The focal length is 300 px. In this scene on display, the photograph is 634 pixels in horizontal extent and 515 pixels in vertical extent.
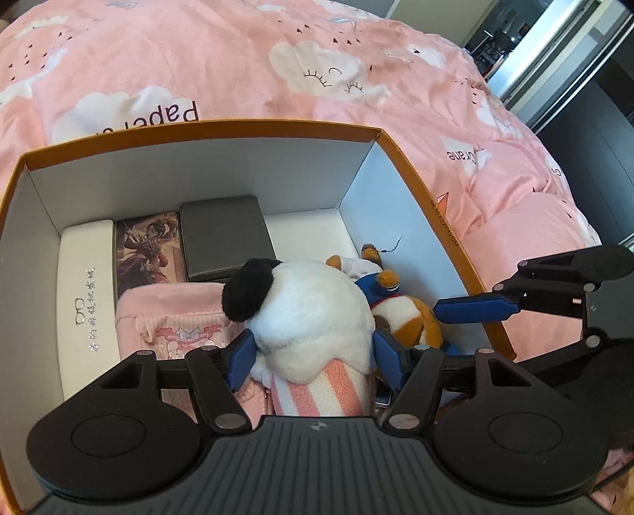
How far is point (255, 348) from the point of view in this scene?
0.452ft

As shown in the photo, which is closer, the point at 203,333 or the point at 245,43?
the point at 203,333

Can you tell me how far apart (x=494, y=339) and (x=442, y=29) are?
7.724 feet

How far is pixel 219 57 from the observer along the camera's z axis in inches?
10.31

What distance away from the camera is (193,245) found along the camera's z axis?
217 millimetres

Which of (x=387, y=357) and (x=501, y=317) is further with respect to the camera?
(x=501, y=317)

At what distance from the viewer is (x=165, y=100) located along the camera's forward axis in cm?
23.2

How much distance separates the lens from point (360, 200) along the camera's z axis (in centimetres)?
29.1

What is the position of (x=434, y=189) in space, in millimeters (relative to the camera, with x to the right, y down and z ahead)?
(141, -90, 329)

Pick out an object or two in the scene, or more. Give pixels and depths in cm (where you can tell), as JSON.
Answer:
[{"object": "orange-rimmed box", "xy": [400, 155], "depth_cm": 22.9}, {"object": "white plush toy", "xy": [313, 317], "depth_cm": 13.3}, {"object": "pink cloud-print bedspread", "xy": [238, 60], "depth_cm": 27.3}, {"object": "white glasses case", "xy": [85, 301]}]

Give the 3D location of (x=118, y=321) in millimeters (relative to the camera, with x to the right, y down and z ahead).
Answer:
(-121, 34, 148)

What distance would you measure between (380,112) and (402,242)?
0.941 ft

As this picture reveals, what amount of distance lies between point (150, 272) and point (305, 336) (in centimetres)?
14.5

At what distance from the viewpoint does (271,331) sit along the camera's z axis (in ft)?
0.436

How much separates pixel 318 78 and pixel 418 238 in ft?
1.103

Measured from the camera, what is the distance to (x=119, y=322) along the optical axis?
0.482ft

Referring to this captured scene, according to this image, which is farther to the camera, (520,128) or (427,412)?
(520,128)

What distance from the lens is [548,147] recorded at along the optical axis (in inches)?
54.67
